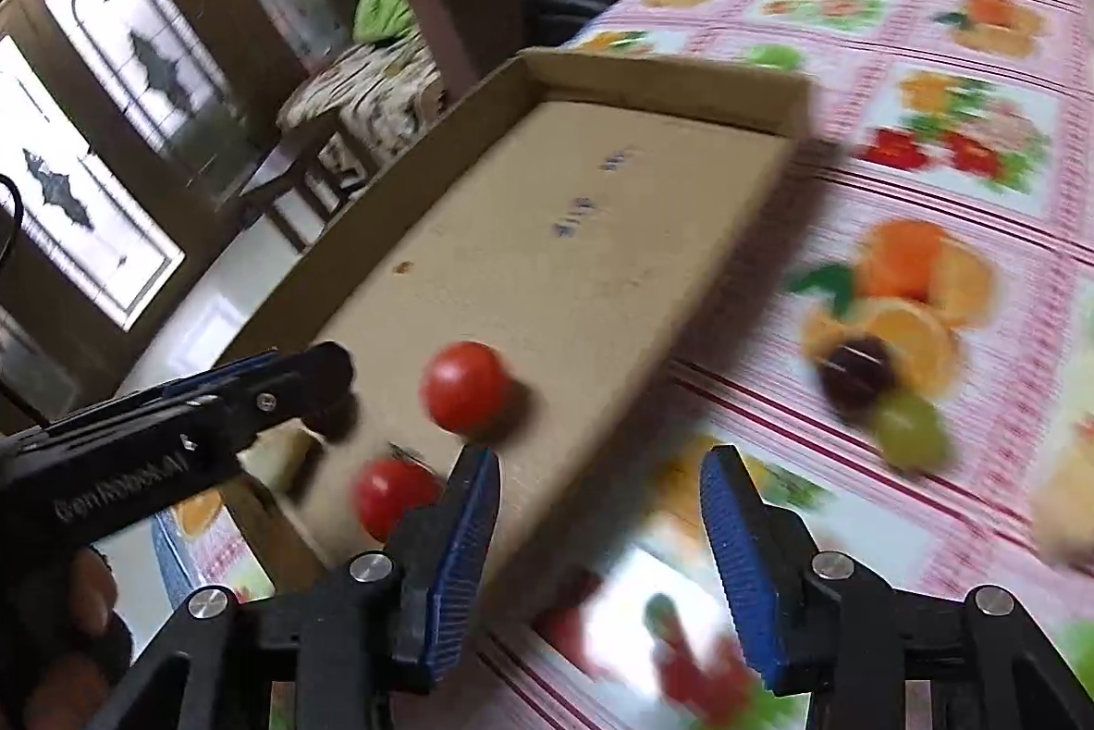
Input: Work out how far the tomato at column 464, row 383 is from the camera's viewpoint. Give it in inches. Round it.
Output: Maybe 8 inches.
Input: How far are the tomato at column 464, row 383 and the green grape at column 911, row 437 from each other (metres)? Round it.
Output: It's about 0.15 metres.
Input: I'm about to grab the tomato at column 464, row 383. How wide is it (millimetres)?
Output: Just about 33 millimetres.
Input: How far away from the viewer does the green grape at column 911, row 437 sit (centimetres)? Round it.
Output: It's about 15 centimetres away.
